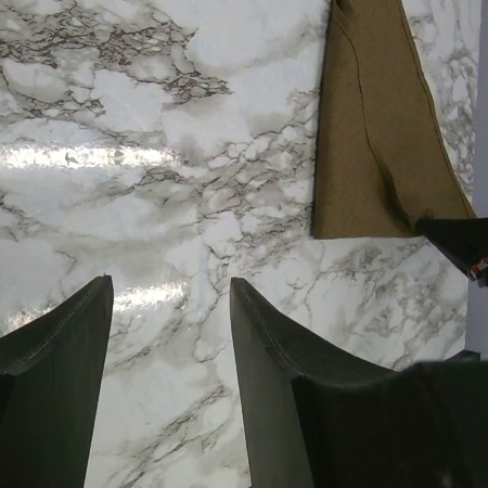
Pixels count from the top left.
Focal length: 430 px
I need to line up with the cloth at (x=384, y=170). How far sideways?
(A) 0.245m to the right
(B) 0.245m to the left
A
